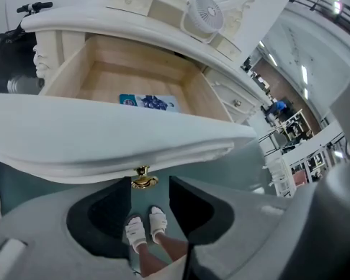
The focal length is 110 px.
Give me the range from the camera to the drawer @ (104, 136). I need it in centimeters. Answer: It's roughly 6.6 cm from the lens.
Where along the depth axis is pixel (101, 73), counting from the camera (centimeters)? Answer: About 19.7 cm from the camera.
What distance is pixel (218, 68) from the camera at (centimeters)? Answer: Roughly 27.0 cm from the viewpoint.
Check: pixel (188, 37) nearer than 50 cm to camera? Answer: yes
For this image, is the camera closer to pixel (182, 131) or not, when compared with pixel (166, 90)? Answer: yes
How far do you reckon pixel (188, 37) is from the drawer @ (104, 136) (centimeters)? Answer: It comes to 41.1 cm.
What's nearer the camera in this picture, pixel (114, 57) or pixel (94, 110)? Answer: Pixel (94, 110), I think.
